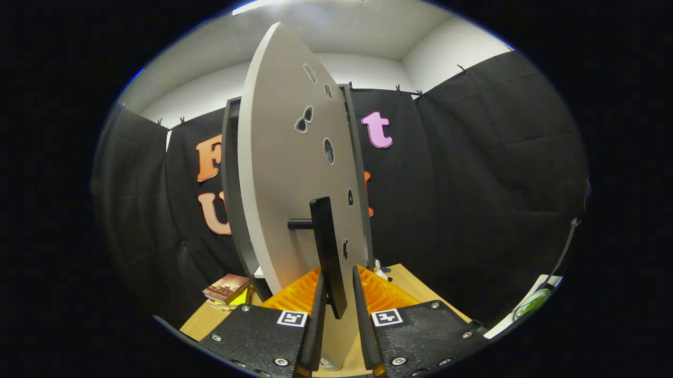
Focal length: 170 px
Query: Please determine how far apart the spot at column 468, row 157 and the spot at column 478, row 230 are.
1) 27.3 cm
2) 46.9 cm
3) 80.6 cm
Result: 2) 46.9 cm
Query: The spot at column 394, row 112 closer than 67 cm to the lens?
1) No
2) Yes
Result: 1) No
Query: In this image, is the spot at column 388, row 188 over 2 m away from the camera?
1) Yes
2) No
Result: 2) No
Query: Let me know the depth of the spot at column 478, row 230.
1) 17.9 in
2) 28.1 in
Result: 2) 28.1 in
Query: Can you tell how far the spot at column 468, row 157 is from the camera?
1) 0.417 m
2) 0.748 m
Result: 2) 0.748 m
